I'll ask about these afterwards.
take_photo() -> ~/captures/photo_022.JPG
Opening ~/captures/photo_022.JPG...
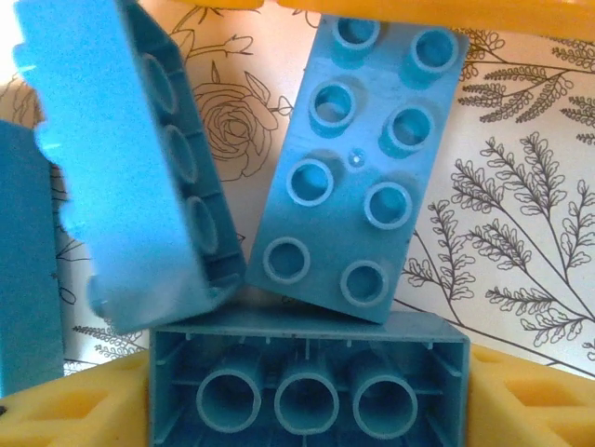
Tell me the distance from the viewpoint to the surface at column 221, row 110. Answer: 9.5 centimeters.
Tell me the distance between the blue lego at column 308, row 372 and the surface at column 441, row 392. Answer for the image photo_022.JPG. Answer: Roughly 3.0 centimeters in a straight line.
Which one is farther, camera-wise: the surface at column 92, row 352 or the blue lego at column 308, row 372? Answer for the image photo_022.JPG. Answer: The surface at column 92, row 352, I'd say.
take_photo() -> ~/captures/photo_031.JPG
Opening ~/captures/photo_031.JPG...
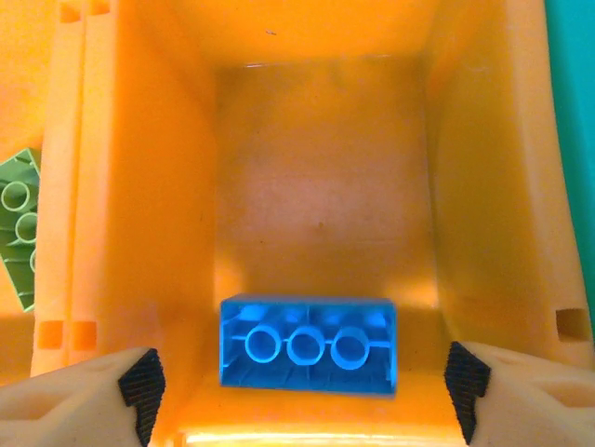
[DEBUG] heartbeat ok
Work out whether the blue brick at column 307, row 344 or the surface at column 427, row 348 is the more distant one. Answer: Farther: the surface at column 427, row 348
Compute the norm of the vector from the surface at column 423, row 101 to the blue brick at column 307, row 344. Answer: Roughly 11.7 centimeters in a straight line.
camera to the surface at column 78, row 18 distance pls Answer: 10.4 centimeters or so.
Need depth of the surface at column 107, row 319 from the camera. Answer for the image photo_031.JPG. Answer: Close to 9.4 centimeters.
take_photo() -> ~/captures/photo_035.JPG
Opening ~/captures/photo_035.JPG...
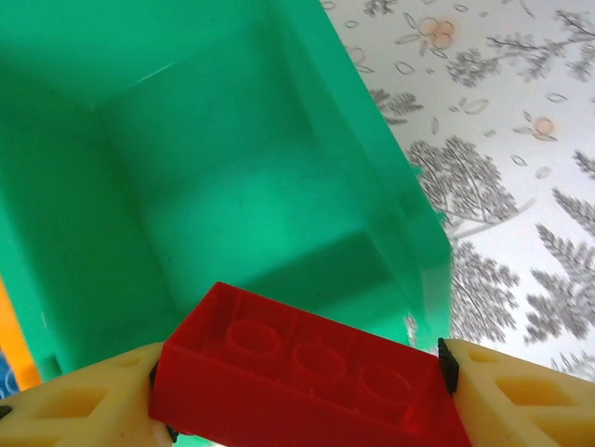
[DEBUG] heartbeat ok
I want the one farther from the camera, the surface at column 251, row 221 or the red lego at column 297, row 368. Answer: That would be the surface at column 251, row 221.
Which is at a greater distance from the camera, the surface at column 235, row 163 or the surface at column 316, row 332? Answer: The surface at column 235, row 163 lies farther out.
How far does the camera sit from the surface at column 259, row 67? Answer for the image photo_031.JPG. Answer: I'd estimate 17.3 centimeters.
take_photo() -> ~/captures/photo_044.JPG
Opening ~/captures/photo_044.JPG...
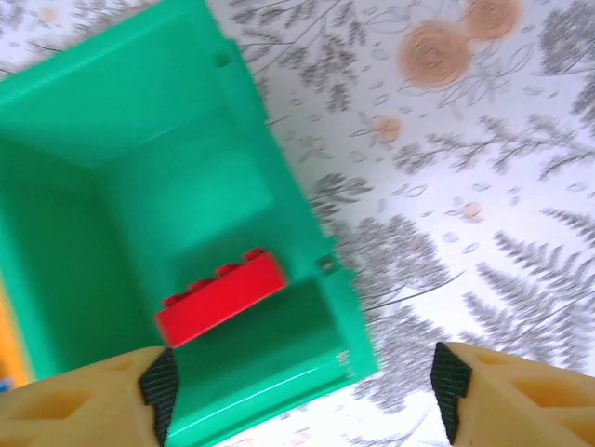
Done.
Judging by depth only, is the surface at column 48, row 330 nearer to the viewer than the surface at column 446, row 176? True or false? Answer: True
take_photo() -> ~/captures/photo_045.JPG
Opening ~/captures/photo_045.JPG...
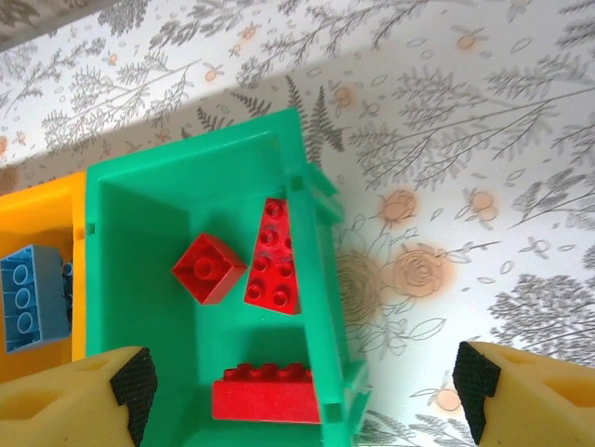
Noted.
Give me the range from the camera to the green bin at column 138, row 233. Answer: That's 21.0 centimeters.
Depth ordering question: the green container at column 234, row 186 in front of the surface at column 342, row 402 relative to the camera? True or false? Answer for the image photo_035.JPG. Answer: False
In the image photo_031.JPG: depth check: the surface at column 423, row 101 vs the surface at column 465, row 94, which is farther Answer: The surface at column 423, row 101 is the more distant one.
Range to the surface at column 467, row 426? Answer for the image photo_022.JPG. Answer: Roughly 7.4 centimeters.
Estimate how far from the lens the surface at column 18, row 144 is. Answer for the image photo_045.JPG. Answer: 33.8 centimeters, roughly.
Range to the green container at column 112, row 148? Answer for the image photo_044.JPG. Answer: About 21.1 centimeters.
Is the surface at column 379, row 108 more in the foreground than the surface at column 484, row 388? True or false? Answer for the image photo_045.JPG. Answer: False
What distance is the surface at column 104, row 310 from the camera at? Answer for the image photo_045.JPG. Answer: Roughly 17.5 centimeters from the viewpoint.
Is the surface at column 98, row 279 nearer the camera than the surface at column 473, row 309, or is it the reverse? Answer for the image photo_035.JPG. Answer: The nearer one is the surface at column 98, row 279.
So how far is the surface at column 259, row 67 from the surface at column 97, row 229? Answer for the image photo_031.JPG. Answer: It's about 11.4 centimeters.
